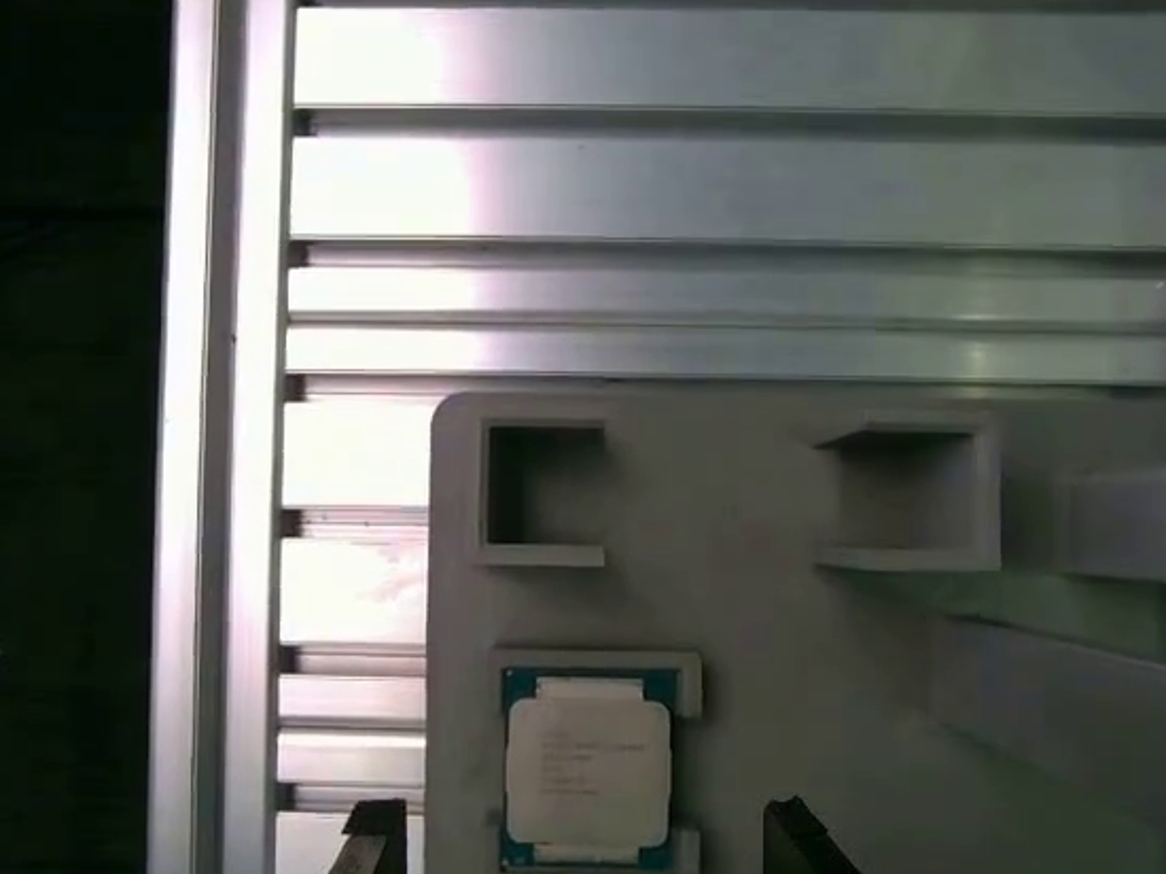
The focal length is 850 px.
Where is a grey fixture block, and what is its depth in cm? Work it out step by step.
Position in the image: (1137, 522)
Edges: (1139, 469), (1139, 580)
Size in pixels = 580 - 469 = 111 px
True size ≈ 2.7 cm
Depth = focal length × true size / size in pixels = 850 × 2.7 / 111 = 20.7 cm
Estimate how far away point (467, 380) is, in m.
0.248
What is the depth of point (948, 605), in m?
0.235
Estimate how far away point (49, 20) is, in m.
1.097
